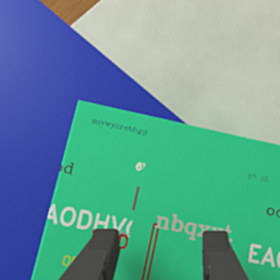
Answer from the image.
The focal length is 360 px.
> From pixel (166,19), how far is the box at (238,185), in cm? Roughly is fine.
about 15 cm
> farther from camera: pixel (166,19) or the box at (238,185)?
pixel (166,19)
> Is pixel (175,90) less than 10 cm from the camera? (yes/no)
no
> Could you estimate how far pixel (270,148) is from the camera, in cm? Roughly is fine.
about 15 cm
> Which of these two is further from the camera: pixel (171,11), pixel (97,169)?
pixel (171,11)
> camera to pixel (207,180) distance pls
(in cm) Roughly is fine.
about 15 cm
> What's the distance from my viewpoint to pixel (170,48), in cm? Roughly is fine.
about 25 cm
